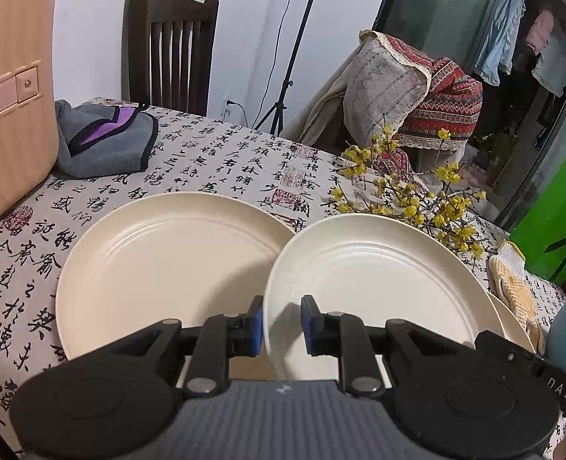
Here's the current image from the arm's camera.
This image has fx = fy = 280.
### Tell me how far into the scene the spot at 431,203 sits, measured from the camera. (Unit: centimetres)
32.0 cm

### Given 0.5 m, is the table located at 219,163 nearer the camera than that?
yes

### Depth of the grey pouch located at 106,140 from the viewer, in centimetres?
29.8 cm

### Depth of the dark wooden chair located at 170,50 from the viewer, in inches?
23.5 in

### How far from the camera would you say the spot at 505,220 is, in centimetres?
192.3 cm

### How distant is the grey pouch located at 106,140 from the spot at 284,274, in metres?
0.298 m

